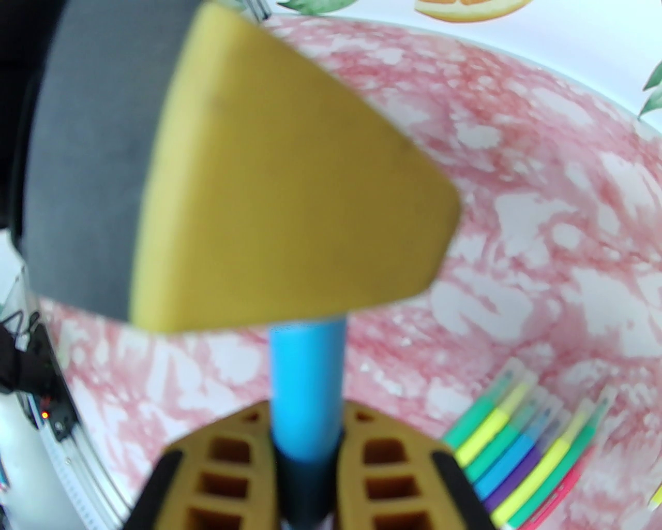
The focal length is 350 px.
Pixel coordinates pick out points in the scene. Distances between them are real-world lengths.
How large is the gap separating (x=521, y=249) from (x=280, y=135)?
10.89 inches

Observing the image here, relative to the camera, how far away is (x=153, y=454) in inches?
10.49

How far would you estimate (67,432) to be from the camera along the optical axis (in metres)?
0.306

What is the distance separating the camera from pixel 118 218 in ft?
0.099

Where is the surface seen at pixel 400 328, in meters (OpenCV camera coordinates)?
(0.069, 0.059, 0.253)

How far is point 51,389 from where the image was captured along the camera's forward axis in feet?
1.107

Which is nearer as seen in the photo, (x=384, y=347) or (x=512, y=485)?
(x=512, y=485)

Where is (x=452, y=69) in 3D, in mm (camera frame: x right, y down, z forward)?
(177, -226, 357)

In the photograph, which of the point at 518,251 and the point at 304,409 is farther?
the point at 518,251

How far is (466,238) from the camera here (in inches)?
10.45

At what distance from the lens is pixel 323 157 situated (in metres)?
0.032

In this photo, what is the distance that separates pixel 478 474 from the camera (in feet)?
0.564

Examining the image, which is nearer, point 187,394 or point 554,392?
point 554,392

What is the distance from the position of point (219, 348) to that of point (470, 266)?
0.226 meters

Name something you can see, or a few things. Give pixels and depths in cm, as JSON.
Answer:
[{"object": "blue pen", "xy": [309, 383], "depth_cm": 5.6}]

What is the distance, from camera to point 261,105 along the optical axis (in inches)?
1.14

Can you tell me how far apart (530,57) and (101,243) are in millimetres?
528

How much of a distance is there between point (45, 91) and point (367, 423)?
8.5 centimetres
